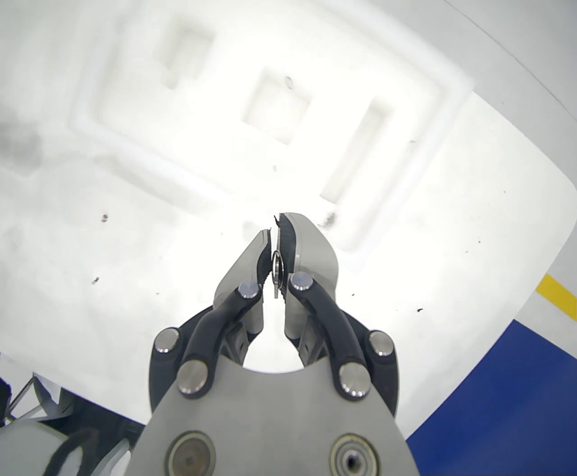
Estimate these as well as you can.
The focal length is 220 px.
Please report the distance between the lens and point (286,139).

Approximately 19.9 centimetres.

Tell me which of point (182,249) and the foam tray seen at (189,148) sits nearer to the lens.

The foam tray seen at (189,148).

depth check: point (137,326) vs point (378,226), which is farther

Point (137,326).

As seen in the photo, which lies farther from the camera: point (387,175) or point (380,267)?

Point (380,267).

